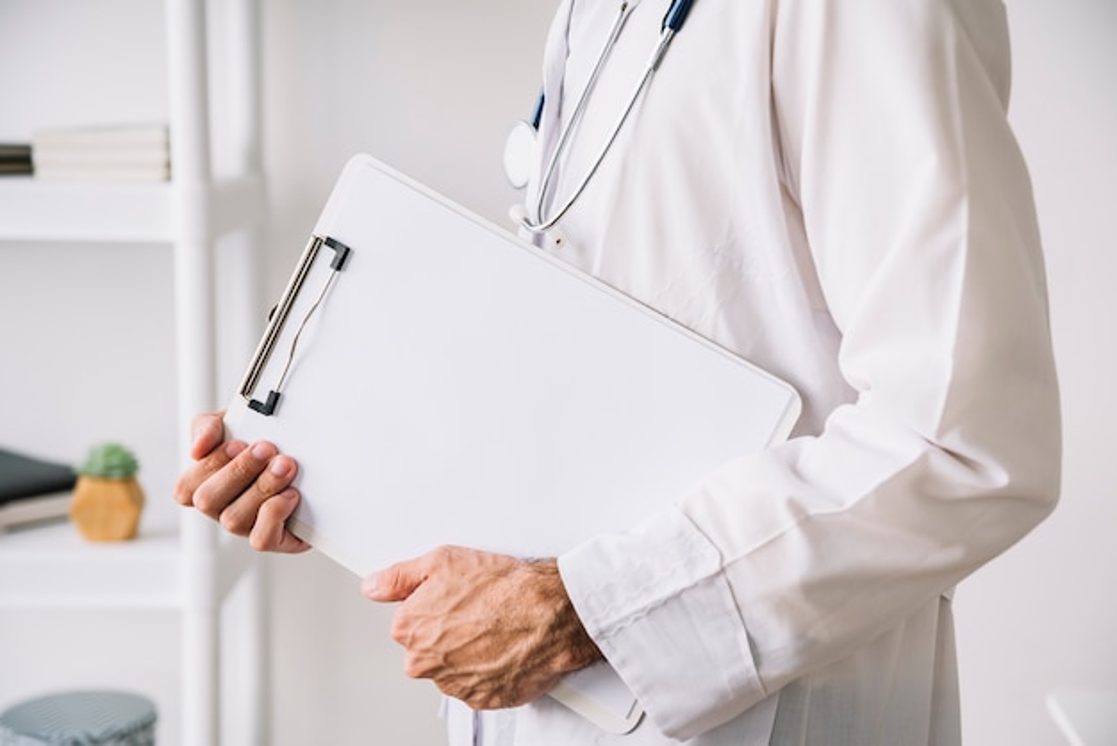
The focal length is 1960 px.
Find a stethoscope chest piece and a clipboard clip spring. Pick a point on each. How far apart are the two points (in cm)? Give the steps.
Stethoscope chest piece: at (520, 154), depth ≈ 128.4 cm
Clipboard clip spring: at (282, 320), depth ≈ 117.9 cm
Offset in the image plane ≈ 18.0 cm
Depth offset = 128.4 − 117.9 = 10.5 cm
Distance = √(offset in the image plane² + depth offset²) = √(18.0² + 10.5²) = 20.8 cm
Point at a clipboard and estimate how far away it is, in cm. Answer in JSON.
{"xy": [482, 397], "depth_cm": 115.2}
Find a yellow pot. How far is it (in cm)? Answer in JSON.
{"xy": [106, 507], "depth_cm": 182.3}
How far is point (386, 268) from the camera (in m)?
1.168
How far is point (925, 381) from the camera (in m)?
1.033
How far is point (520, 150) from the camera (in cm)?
128.5
